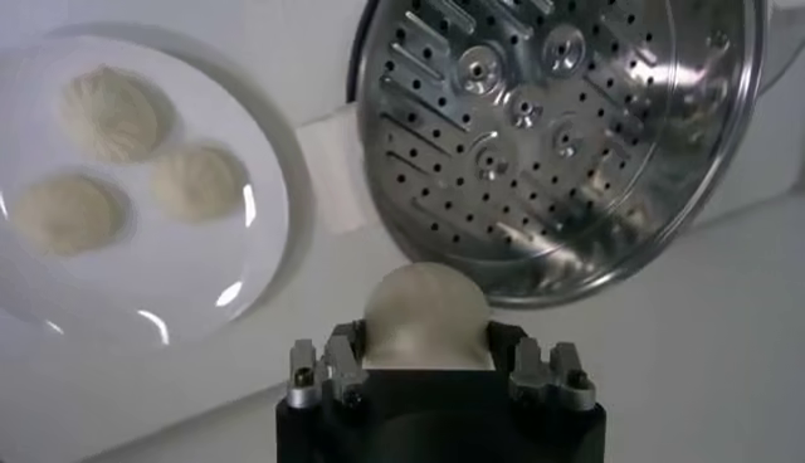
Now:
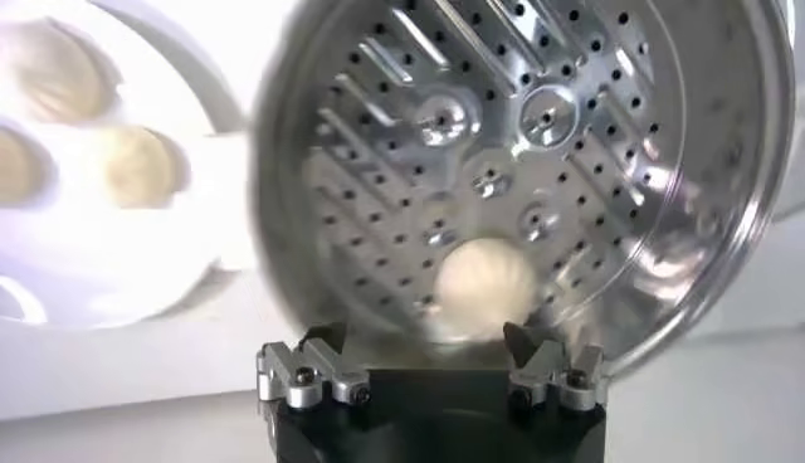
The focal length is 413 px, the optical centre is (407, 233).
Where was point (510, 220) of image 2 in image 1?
[546, 144]
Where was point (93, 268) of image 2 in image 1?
[182, 281]
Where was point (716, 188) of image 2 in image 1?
[709, 74]
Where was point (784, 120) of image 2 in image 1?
[758, 3]
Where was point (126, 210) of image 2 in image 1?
[200, 222]
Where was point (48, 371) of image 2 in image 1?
[161, 382]
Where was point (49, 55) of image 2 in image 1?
[113, 99]
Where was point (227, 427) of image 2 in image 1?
hidden
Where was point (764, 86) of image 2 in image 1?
out of view
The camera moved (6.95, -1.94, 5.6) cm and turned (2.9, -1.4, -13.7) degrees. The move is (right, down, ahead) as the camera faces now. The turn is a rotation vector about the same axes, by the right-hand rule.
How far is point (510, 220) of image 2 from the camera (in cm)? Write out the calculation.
In image 1: (546, 144)
Lens distortion: small
With the camera's turn undone = (546, 144) rotated by (-2.9, 1.4, 13.7) degrees = (571, 201)
Disparity in x = 571 - 510 = 61 px
Pixels from centre = 571 - 407 = 164 px
Depth = (focal length · move right - pixels from centre · move ahead) / disparity = (413 · 6.95 - 164 · 5.6) / 61 = (2870.35 - 918.4) / 61 = 1951.95 / 61 = 32.0 cm
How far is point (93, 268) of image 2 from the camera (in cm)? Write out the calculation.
In image 1: (182, 281)
Lens distortion: small
With the camera's turn undone = (182, 281) rotated by (-2.9, 1.4, 13.7) degrees = (187, 248)
Disparity in x = 187 - 93 = 94 px
Pixels from centre = 187 - 407 = -220 px
Depth = (focal length · move right - pixels from centre · move ahead) / disparity = (413 · 6.95 - (-220) · 5.6) / 94 = (2870.35 - (-1232)) / 94 = 4102.35 / 94 = 43.6 cm
